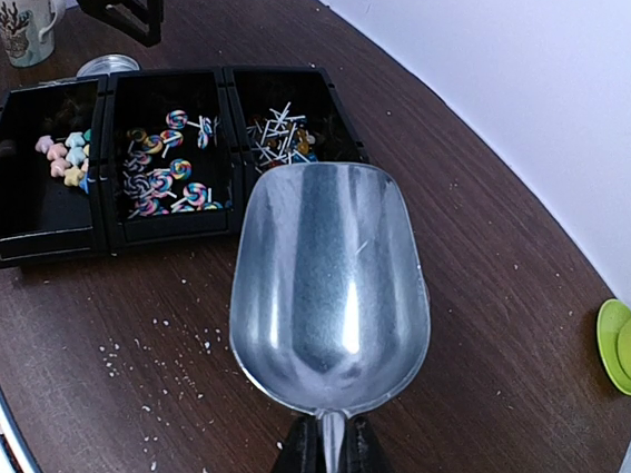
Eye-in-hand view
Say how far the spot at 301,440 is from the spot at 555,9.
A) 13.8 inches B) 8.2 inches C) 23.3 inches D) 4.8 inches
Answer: C
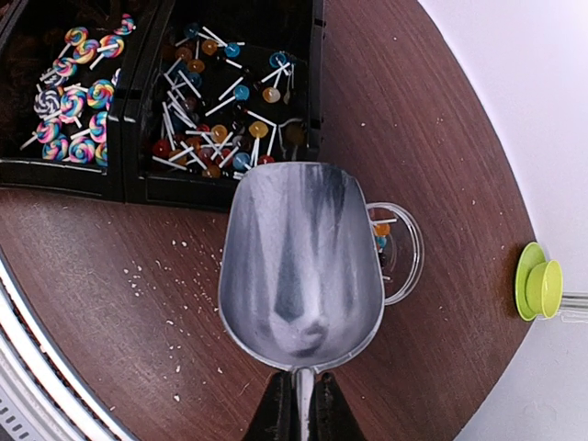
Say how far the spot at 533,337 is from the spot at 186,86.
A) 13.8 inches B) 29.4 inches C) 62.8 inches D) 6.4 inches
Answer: B
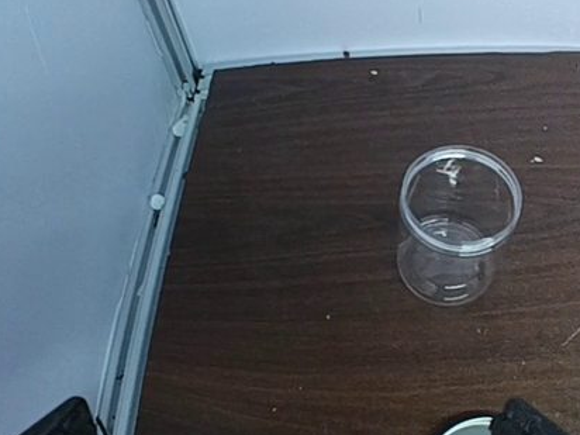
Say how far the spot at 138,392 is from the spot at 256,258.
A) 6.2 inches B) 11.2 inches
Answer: A
